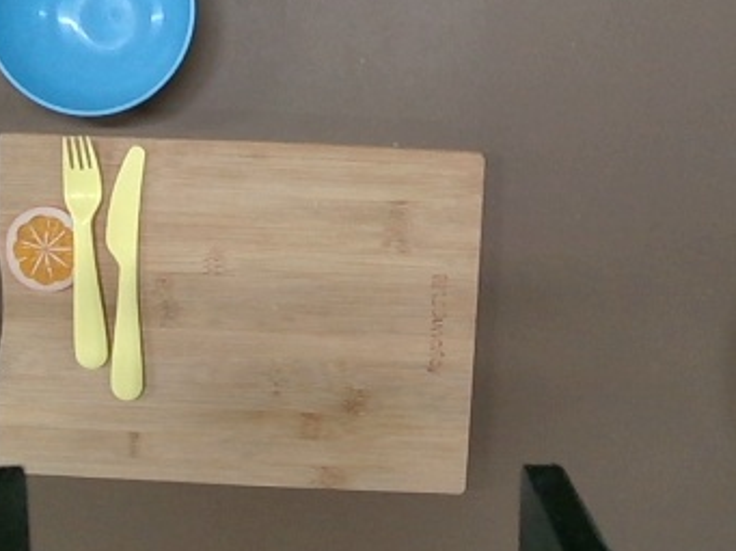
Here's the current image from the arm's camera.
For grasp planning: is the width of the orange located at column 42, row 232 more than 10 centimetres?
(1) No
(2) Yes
(1) No
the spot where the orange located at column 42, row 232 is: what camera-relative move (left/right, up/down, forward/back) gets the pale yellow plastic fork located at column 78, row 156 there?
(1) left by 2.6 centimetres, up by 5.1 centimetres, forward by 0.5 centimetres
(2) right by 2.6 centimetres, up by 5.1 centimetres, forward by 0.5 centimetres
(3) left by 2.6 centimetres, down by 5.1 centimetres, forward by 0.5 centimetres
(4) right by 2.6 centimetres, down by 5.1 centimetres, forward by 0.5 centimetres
(3) left by 2.6 centimetres, down by 5.1 centimetres, forward by 0.5 centimetres
